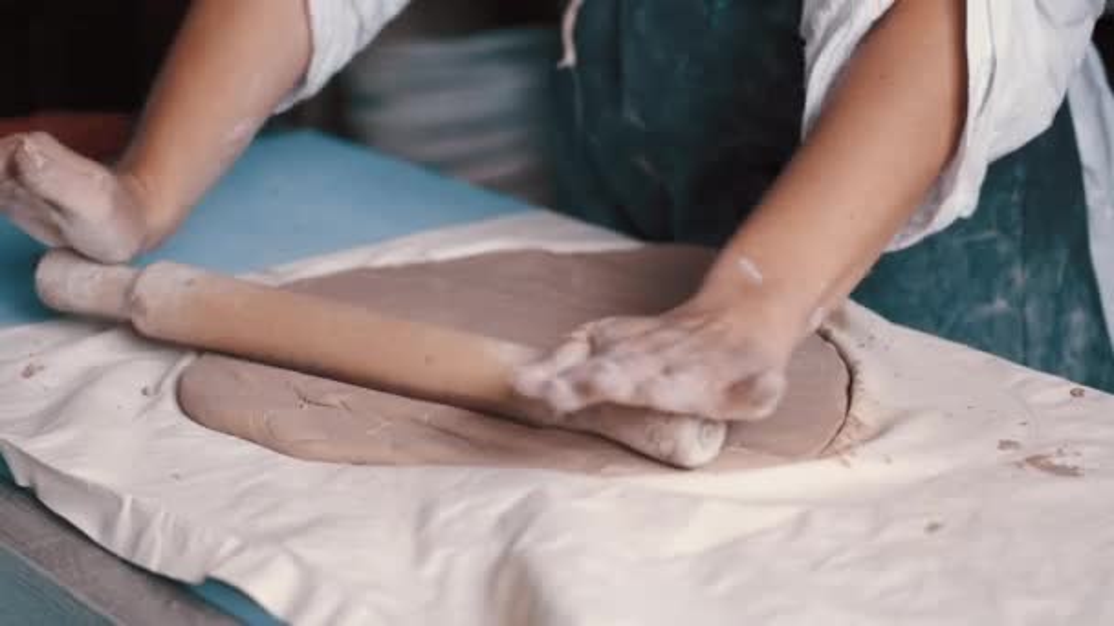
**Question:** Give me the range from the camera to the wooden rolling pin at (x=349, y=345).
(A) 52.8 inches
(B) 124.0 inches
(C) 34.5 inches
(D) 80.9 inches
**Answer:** (A)

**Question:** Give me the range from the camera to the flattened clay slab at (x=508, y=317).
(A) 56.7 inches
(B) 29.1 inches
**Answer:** (A)

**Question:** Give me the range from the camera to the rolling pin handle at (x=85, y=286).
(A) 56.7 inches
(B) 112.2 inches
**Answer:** (A)

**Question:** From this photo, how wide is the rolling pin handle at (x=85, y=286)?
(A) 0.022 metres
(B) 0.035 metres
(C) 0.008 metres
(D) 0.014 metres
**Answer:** (B)

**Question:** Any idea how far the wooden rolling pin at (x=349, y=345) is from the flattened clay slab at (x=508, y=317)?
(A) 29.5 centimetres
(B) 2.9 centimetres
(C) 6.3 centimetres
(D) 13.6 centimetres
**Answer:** (D)

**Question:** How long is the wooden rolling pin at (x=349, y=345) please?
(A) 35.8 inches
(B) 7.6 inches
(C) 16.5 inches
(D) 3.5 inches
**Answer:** (C)

